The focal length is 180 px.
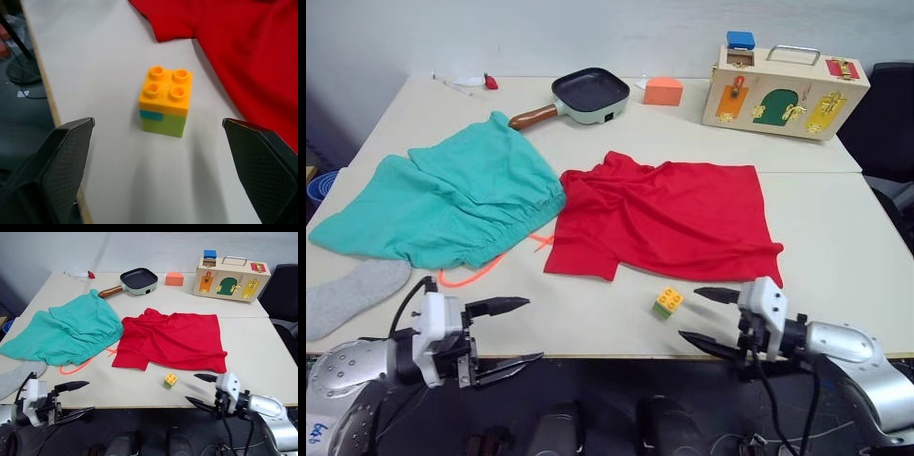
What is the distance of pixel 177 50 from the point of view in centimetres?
19.0

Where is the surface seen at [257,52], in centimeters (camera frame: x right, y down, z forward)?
(10.5, -5.6, 17.6)

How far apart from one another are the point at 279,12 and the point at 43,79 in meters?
0.280

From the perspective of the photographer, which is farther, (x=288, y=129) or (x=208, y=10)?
(x=208, y=10)

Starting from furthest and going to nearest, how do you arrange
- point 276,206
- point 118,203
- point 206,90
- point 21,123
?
point 21,123 → point 206,90 → point 118,203 → point 276,206

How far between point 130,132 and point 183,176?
49 millimetres

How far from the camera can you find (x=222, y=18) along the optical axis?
218 millimetres

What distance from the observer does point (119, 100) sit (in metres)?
0.155

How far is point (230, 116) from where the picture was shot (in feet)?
0.444

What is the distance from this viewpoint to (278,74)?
0.160m

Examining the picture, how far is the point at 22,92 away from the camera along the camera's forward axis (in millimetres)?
948

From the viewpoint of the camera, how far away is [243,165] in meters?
0.081

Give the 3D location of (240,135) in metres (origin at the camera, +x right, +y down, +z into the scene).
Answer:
(0.043, 0.012, 0.085)

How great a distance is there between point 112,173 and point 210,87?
10.3 centimetres

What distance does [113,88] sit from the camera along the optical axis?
6.45 inches

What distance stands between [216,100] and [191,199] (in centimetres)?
7.7

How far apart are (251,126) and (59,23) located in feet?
0.886

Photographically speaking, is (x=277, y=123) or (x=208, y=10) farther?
(x=208, y=10)

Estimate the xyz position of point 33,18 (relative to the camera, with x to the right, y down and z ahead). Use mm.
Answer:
(-166, -131, 257)

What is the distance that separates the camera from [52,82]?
0.177 m

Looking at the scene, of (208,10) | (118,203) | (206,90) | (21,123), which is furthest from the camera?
(21,123)

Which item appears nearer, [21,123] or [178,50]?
[178,50]

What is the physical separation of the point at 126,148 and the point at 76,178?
5.4cm
